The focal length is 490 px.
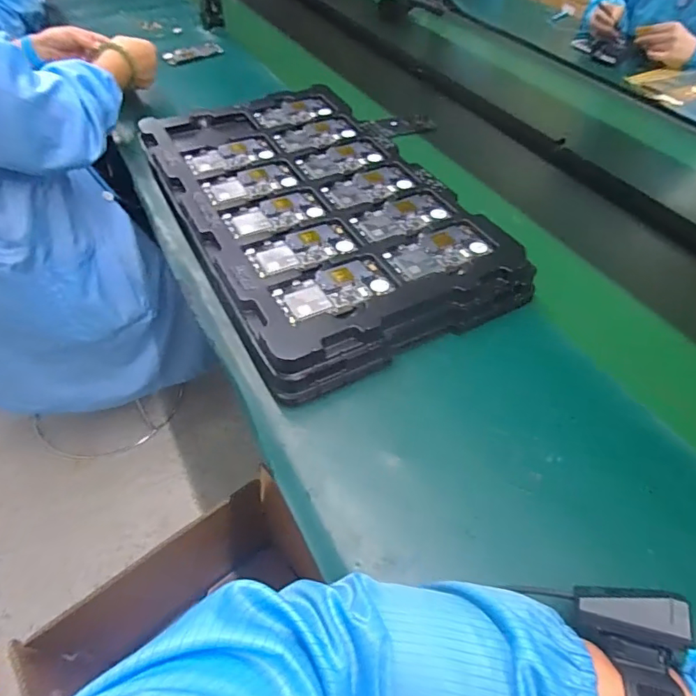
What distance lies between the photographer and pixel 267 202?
0.65 metres

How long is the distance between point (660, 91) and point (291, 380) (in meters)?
1.01

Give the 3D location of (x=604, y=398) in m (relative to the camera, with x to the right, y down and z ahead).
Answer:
(0.258, 0.051, 0.485)

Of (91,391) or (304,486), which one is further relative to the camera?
(91,391)

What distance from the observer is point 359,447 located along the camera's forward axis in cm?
47.4

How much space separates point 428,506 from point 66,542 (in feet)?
3.13

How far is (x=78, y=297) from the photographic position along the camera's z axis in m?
0.88

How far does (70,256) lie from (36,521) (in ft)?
2.03

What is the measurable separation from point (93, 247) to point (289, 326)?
57.7 centimetres

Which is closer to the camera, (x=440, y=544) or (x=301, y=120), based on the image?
(x=440, y=544)

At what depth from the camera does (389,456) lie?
47.0 cm

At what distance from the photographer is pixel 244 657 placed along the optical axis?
25.3cm

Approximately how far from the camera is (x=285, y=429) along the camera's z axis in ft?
1.54

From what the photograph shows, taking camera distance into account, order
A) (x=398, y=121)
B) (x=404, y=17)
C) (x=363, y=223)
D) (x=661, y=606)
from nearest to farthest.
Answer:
(x=661, y=606), (x=363, y=223), (x=398, y=121), (x=404, y=17)

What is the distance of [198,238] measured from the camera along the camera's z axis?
23.74 inches

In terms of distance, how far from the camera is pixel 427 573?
1.312 feet

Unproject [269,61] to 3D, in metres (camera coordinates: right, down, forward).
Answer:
(-0.173, -0.638, 1.089)

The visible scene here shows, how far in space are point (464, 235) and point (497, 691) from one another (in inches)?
18.56

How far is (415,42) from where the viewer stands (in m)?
1.36

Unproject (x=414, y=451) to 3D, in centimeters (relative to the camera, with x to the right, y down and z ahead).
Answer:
(6.4, 9.9, 47.3)

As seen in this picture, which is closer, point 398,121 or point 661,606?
point 661,606

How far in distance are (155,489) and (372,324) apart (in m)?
0.85

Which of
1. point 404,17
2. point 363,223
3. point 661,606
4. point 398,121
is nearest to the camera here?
point 661,606
